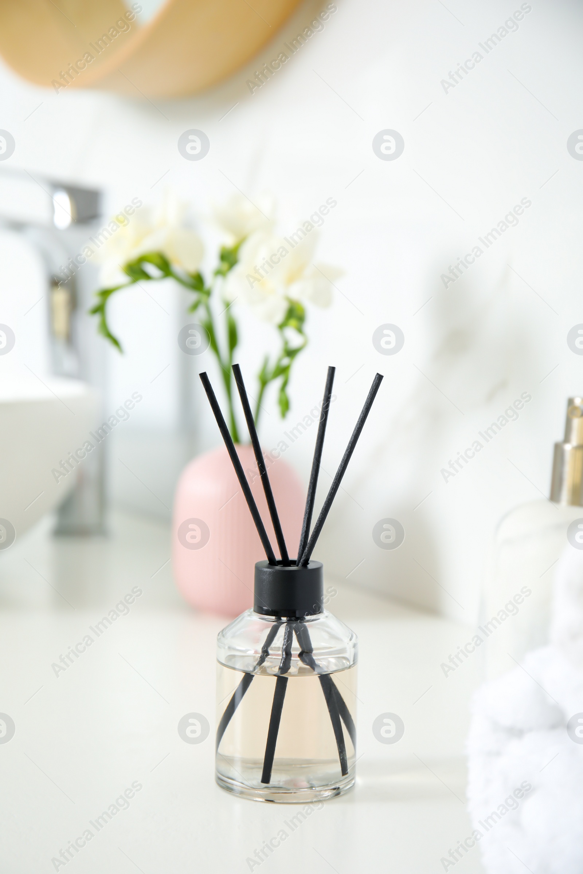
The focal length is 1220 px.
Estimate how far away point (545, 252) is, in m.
0.71
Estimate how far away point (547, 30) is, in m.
0.70
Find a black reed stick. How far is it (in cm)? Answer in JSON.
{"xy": [261, 466], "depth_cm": 53.0}
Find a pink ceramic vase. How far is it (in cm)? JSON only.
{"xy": [228, 528], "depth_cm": 79.6}
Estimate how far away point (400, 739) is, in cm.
59.9
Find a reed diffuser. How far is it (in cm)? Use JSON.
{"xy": [288, 651], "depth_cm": 52.6}
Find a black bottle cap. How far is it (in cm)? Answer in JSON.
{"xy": [288, 589], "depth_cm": 52.0}
